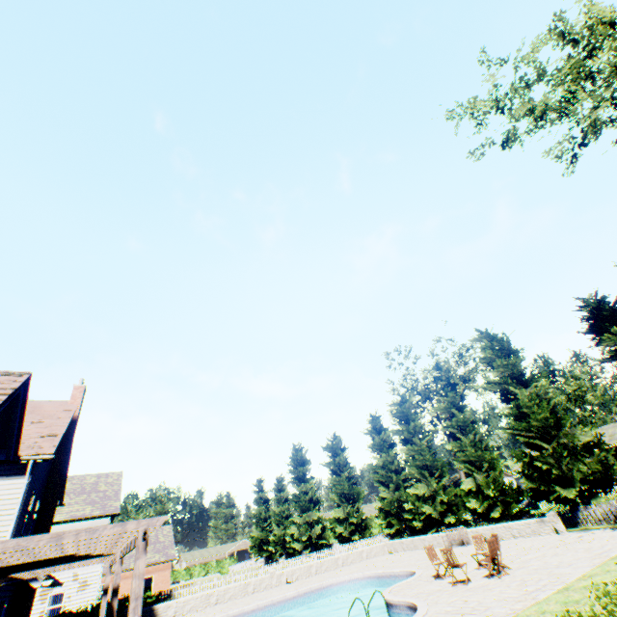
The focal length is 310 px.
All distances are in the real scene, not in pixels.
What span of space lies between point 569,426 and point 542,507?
29.1 metres

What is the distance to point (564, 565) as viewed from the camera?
1079 centimetres

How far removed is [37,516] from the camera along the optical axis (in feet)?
46.7

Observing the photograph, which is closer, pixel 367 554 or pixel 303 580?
pixel 303 580

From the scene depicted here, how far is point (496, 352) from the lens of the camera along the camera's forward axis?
81.6ft

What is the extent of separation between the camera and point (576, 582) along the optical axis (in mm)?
9008

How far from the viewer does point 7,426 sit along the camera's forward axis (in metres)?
7.73

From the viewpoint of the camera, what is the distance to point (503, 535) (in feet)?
64.1

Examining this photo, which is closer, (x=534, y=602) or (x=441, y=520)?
(x=534, y=602)

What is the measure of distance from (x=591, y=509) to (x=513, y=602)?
14.8 metres

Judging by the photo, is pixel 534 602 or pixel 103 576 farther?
pixel 103 576

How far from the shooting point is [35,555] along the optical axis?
5.56 metres

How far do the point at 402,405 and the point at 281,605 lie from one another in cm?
1860

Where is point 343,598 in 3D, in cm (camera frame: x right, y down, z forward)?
(213, 1755, 1869)

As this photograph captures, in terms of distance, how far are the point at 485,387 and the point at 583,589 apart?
16.9 m

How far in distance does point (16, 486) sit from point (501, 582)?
17788 millimetres

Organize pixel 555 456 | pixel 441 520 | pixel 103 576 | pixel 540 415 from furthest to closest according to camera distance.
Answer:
pixel 103 576 > pixel 441 520 > pixel 540 415 > pixel 555 456

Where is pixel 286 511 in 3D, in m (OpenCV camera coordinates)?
(-3.19, 29.85, 45.38)

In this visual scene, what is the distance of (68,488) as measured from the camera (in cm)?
2830

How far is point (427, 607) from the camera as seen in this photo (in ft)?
31.0

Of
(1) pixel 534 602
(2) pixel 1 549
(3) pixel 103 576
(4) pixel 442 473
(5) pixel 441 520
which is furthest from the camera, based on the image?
(3) pixel 103 576

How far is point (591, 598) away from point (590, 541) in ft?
27.9

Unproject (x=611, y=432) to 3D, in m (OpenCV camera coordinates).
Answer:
(34.28, 14.00, 34.88)
